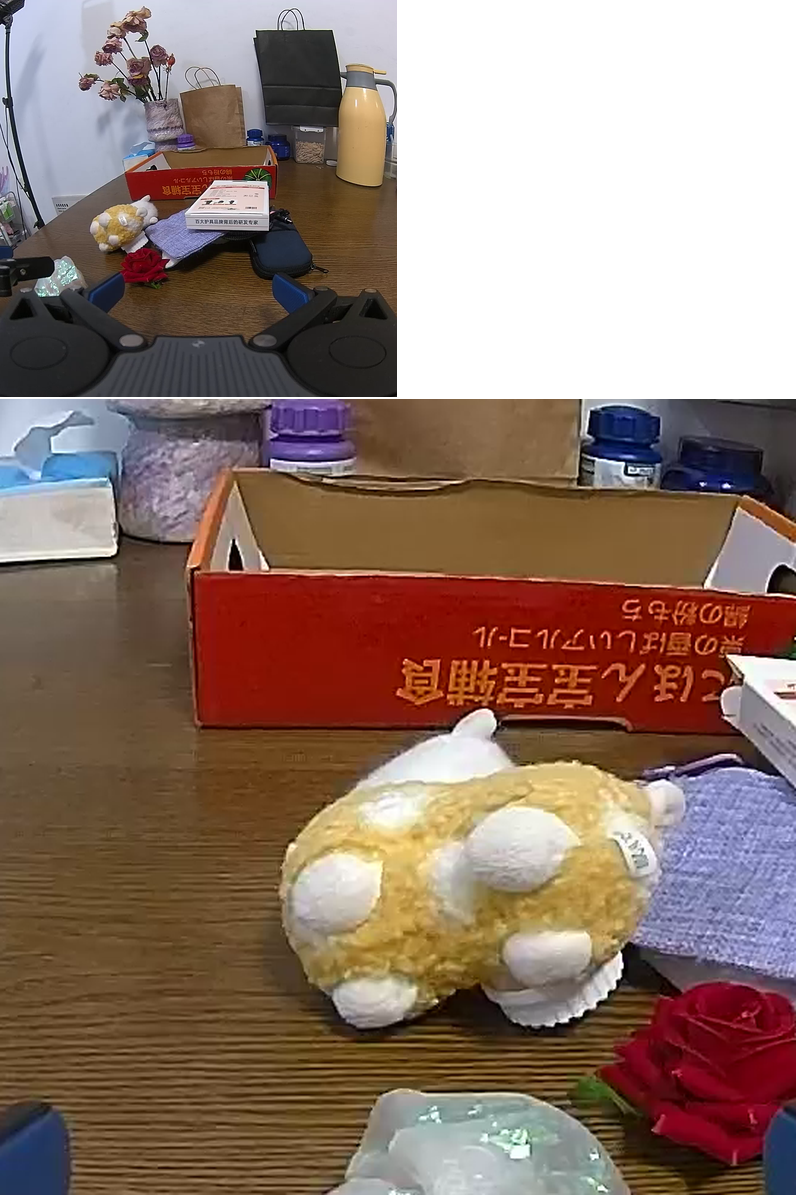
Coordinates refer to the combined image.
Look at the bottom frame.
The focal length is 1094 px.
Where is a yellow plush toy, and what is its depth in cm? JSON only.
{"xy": [472, 892], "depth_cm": 25.9}
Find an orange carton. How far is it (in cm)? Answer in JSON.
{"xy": [516, 643], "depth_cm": 44.8}
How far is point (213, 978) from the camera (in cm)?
31.2
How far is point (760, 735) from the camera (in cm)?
37.2
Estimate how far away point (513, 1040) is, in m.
0.29
